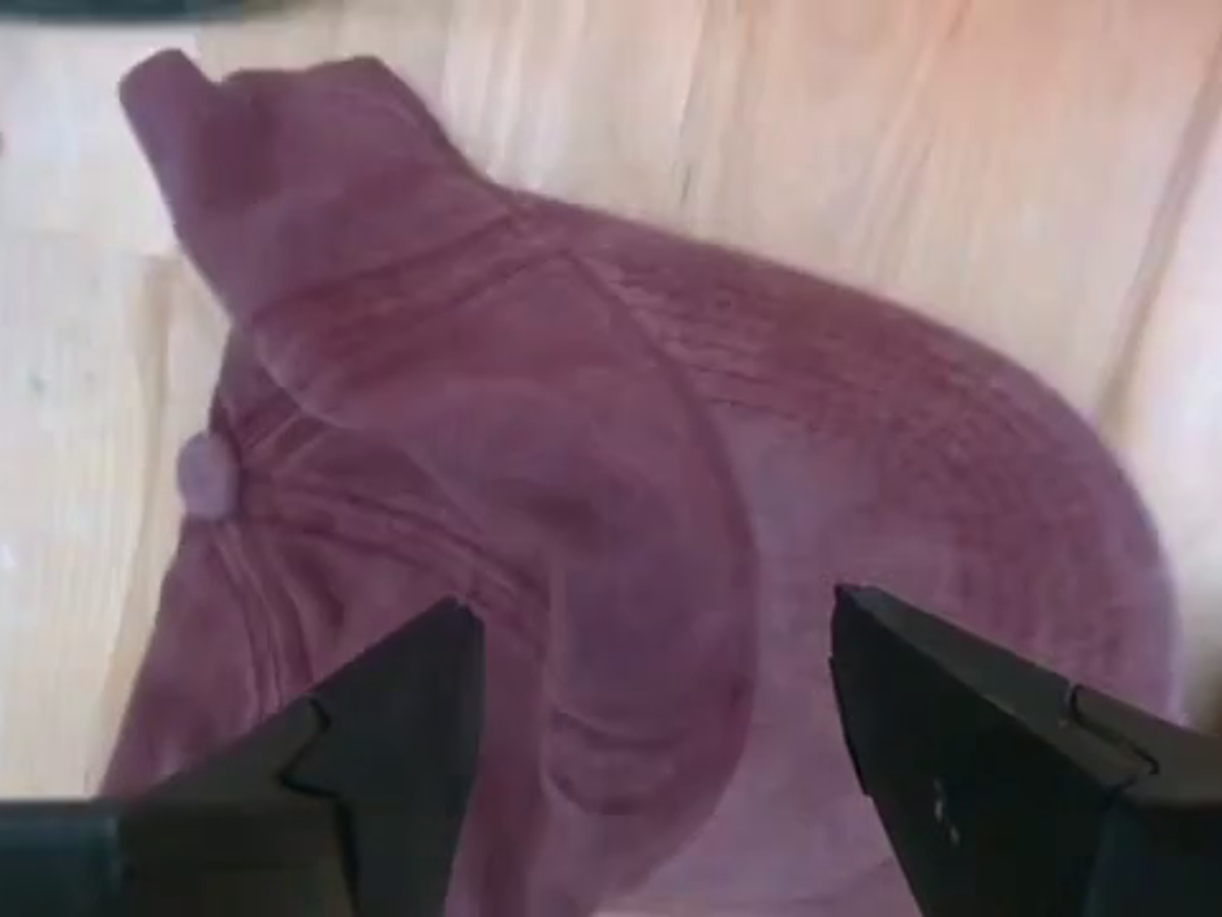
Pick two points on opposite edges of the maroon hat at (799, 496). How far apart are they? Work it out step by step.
Actual size ≈ 19.6 cm
Endpoints: (184, 480), (1141, 505)
Size in the image = sqrt((1141 - 184)^2 + (505 - 480)^2) = 957 px
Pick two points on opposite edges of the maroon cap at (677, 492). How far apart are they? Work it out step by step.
Actual size ≈ 19.8 cm
Endpoints: (179, 480), (1141, 504)
Size in the image = sqrt((1141 - 179)^2 + (504 - 480)^2) = 962 px
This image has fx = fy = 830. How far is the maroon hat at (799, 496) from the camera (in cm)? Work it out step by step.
Distance from the camera = focal length * actual size / size in the image = 830 * 19.6 / 957 = 17.0 cm
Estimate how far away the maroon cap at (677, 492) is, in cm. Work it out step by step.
Distance from the camera = focal length * actual size / size in the image = 830 * 19.8 / 962 = 17.1 cm
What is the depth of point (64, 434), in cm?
16.8
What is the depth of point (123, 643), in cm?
17.9
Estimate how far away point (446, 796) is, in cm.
8.4
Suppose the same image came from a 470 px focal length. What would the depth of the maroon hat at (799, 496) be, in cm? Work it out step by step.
Distance from the camera = focal length * actual size / size in the image = 470 * 19.6 / 957 = 9.6 cm
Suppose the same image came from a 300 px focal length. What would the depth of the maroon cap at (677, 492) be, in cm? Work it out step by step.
Distance from the camera = focal length * actual size / size in the image = 300 * 19.8 / 962 = 6.2 cm
